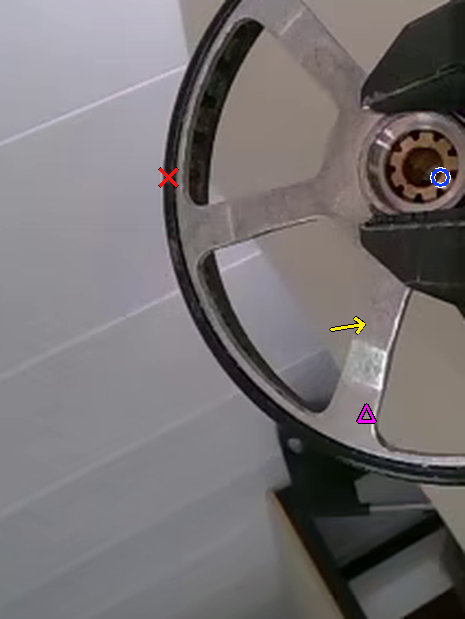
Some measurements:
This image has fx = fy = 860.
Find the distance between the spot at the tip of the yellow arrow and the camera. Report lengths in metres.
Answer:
around 0.113 meters
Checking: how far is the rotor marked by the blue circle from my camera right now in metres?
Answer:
around 0.095 meters
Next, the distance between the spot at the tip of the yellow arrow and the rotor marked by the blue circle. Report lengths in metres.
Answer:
around 0.025 meters
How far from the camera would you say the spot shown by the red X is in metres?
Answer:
around 0.111 meters
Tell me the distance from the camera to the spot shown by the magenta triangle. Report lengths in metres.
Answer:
around 0.107 meters
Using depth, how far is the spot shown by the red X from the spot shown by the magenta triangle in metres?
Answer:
around 0.039 meters
